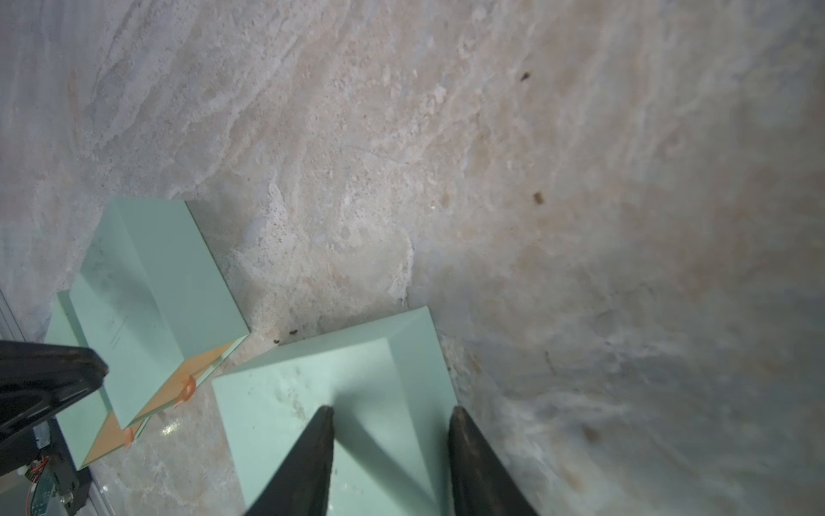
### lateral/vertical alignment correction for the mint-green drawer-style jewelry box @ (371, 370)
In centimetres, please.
0.8 cm to the left, 2.1 cm up

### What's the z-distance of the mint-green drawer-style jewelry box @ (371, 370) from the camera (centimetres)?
roughly 8.7 cm

